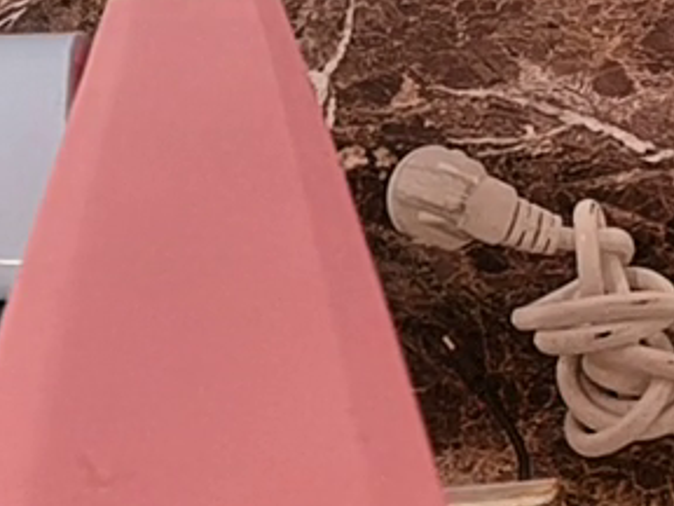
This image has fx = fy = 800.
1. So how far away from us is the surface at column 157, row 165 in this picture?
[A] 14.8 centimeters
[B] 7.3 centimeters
[B] 7.3 centimeters
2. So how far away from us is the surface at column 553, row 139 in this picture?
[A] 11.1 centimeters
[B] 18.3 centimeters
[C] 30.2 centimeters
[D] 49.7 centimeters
[C] 30.2 centimeters
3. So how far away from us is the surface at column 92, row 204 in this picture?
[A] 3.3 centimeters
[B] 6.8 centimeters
[B] 6.8 centimeters
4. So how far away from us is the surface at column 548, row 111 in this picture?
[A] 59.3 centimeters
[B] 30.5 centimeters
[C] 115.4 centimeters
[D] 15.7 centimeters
[B] 30.5 centimeters
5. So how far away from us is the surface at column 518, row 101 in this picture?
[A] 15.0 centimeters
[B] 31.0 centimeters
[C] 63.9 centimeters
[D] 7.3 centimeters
[B] 31.0 centimeters
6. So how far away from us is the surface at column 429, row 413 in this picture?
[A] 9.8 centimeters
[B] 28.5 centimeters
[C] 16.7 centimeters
[B] 28.5 centimeters
